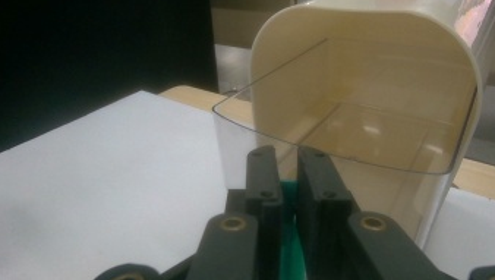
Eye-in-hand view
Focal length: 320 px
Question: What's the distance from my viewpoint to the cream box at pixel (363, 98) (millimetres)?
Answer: about 317 mm

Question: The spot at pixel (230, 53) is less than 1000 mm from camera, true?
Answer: no

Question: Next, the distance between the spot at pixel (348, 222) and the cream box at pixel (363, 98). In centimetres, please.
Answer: about 27.1 cm

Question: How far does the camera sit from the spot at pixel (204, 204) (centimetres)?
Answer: about 35.7 cm

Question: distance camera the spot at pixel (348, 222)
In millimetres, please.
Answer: about 69 mm

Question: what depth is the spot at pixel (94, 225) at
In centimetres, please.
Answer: about 34.4 cm

